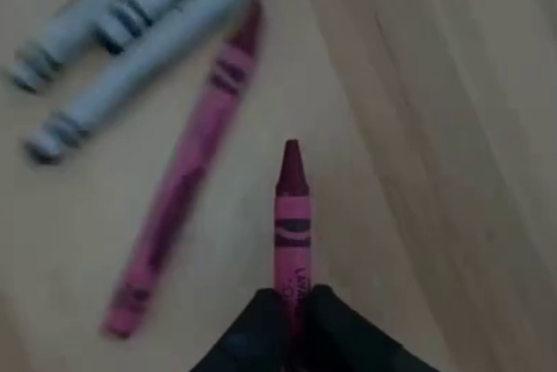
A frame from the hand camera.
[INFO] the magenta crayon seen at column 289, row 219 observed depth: 10 centimetres
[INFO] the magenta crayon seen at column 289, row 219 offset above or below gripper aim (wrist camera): up: 2 centimetres
